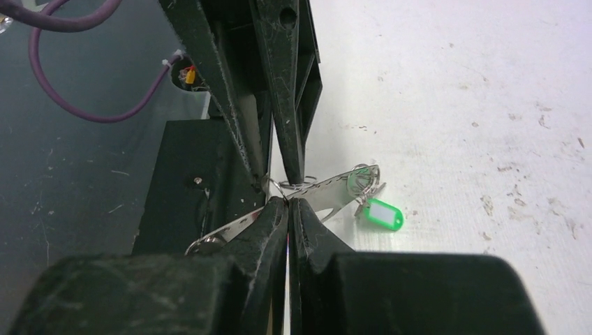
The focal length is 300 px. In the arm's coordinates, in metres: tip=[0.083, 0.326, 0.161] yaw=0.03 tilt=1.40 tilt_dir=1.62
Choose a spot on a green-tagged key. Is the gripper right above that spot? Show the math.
Green-tagged key: at (381, 213)
Where the gripper would land: (304, 270)
Offset right in the image ≈ 0.079 m
Offset up in the image ≈ 0.052 m
Image right, in the arm's axes = (cos(yaw), sin(yaw)) = (cos(0.03), sin(0.03)) = (1.000, 0.030)
Image up, in the arm's axes = (-sin(yaw), cos(yaw)) = (-0.030, 1.000)
Move = offset right · image right + offset up · image up = 0.079 · (1.000, 0.030) + 0.052 · (-0.030, 1.000) = (0.077, 0.054) m
Target = tip + move = (0.083, 0.326) + (0.077, 0.054) = (0.160, 0.380) m
Length of the move = √(0.077² + 0.054²) = 0.094 m
Lined up (within 0.02 m)? 0.094 ≥ 0.02, so no
